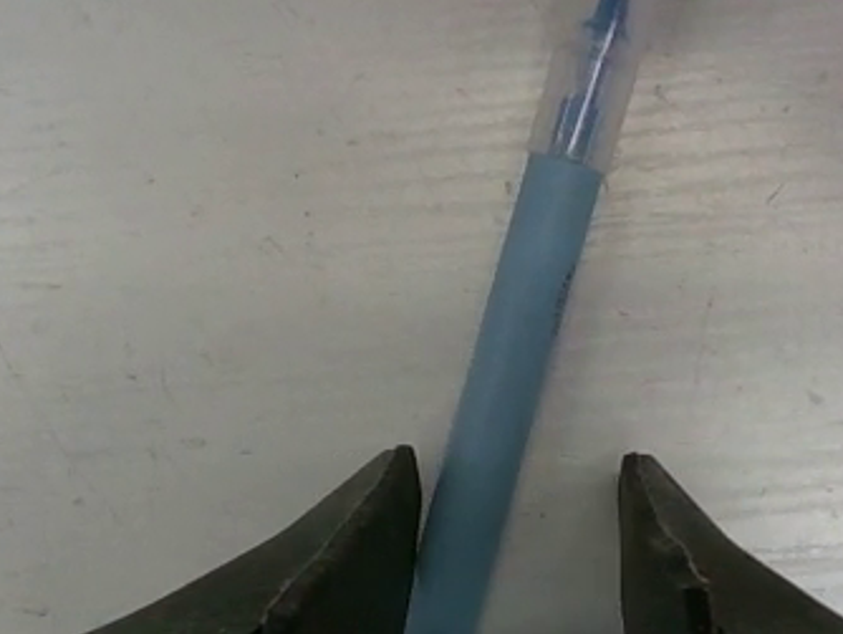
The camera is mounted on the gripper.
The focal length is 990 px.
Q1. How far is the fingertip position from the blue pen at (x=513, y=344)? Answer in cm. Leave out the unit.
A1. 2.1

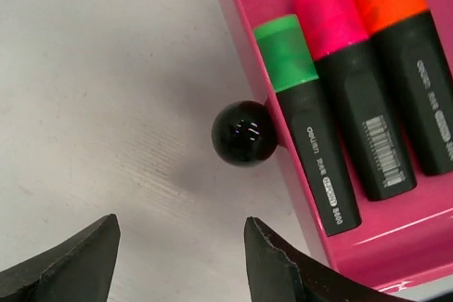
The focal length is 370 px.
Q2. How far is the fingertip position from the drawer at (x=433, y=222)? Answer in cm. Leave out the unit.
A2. 12.5

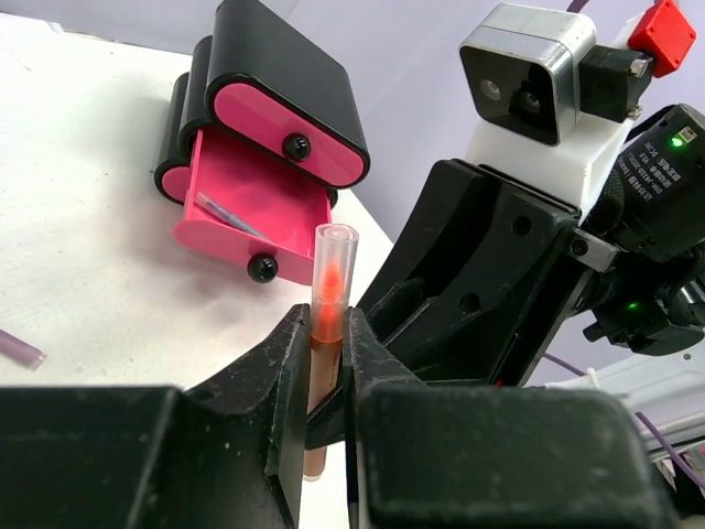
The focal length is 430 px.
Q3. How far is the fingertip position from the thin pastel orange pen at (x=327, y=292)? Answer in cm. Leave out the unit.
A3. 1.5

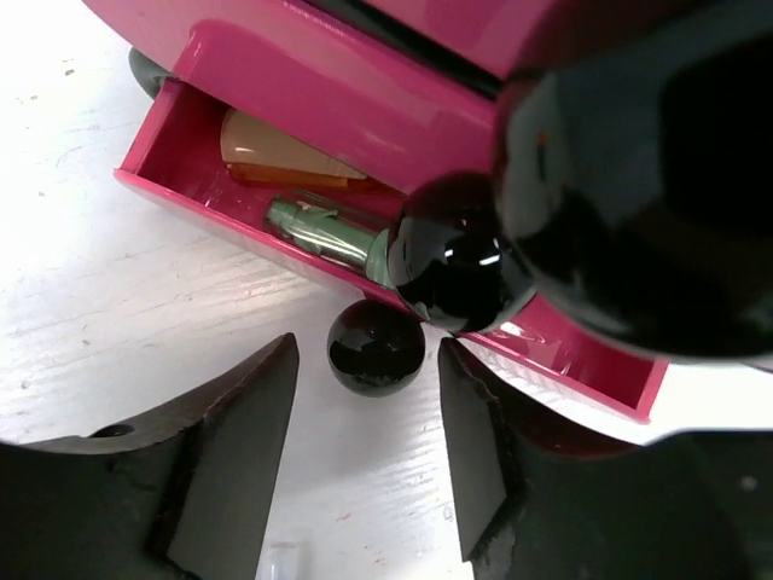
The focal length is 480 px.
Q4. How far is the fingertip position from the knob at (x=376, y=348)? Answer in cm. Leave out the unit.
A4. 1.5

